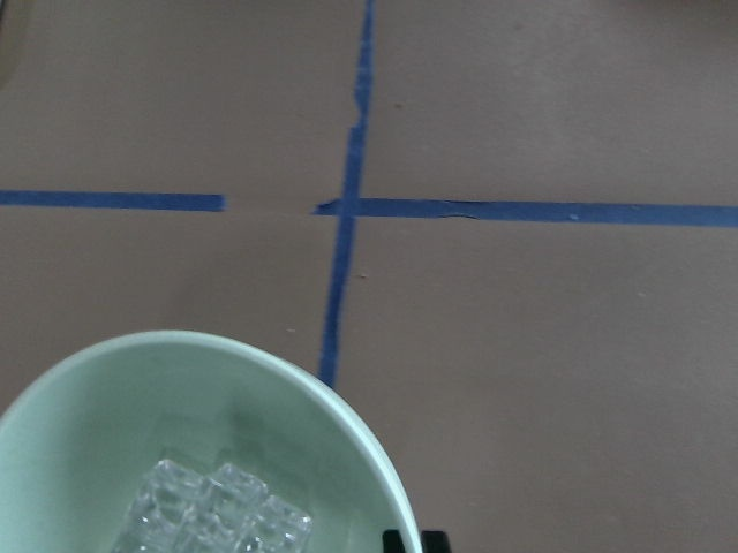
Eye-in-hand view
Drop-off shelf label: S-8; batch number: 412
Prompt: Okay, point (438, 254) versus point (156, 67): which one's closer to the camera?
Response: point (438, 254)

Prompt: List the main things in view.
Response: pale green bowl, clear bumpy pieces, blue tape, brown surface

Prompt: For point (334, 366) and point (168, 61), which is farther from the camera?
Response: point (168, 61)

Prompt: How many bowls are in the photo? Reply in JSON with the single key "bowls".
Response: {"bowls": 1}

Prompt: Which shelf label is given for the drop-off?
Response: S-8

Prompt: Am I right that the bowl @ (266, 403) is closer to the camera than point (629, 394), or not? Write 1 for yes and 0 for no.
Response: 1

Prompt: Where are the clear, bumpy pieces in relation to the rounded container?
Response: inside it

Prompt: Please tell me the depth of point (216, 234) as seen from the camera. A rough figure will do.
Response: approximately 12 inches

